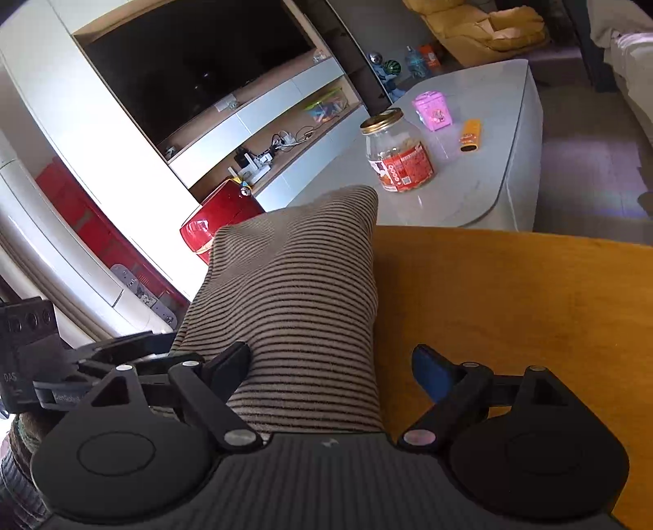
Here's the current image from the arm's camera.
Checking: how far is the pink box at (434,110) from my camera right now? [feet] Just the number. 2.1
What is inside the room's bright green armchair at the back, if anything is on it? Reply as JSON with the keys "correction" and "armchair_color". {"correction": "The armchair at the back is not green; it is a mustard yellow, and no separate object is clearly visible on it.", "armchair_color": "mustard yellow"}
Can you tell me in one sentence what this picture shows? A black gripper reaches toward a striped cushion beside an orange-brown wooden surface, with a grey table holding a jar and small packages, a wall-mounted screen with shelves, and a yellow armchair beyond.
